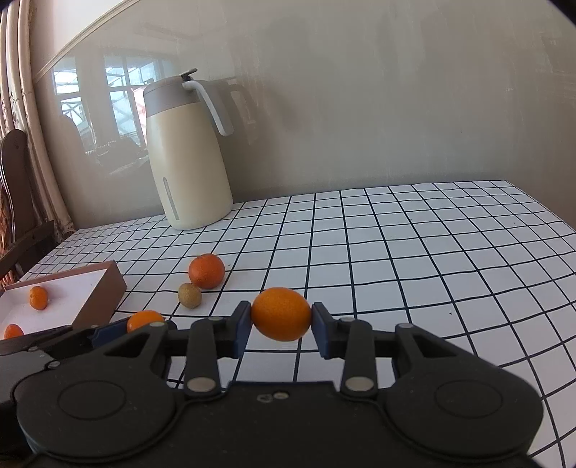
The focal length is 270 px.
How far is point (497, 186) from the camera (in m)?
0.396
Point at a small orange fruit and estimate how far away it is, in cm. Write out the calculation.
Pixel: (280, 314)
Opposite edges: (281, 287), (281, 341)
Span in pixels = 341 - 287 = 54 px
Actual span ~ 2.6 cm
Depth = focal length * actual span / span in pixels = 270 * 2.6 / 54 = 13.0 cm
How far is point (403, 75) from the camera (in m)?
0.389
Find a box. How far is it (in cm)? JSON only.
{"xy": [86, 304], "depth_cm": 23.2}
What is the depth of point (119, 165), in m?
0.571
